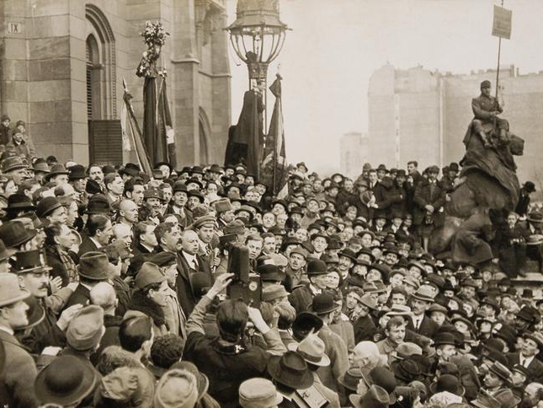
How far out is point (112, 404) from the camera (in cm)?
390

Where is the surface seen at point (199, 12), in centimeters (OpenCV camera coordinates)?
(-278, -737, 2910)

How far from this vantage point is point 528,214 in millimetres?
20793

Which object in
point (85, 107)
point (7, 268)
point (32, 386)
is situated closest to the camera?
point (32, 386)

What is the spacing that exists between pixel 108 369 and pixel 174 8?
21.2 metres

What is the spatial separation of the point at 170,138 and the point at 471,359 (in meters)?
8.49

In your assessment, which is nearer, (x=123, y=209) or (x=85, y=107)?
(x=123, y=209)

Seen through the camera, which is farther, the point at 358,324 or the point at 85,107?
the point at 85,107

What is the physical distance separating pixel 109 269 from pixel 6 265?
87 centimetres

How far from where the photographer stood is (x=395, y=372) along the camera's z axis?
6260 millimetres

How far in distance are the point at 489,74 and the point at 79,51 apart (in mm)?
42360

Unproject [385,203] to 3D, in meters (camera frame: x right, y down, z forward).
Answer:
(2.80, -0.01, 18.63)

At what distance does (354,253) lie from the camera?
433 inches

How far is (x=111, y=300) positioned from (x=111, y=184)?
15.8 ft

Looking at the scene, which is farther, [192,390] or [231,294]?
[231,294]

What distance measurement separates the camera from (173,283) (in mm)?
6456

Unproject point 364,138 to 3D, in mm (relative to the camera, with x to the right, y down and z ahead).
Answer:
(6763, -4722, 54793)

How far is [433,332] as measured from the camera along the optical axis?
9050 mm

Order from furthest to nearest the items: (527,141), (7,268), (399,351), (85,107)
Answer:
(527,141)
(85,107)
(399,351)
(7,268)

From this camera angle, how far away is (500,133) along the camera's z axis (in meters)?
20.5

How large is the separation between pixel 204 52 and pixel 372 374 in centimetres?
2607

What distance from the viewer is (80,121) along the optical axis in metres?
17.3

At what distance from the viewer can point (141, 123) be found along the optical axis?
21228mm
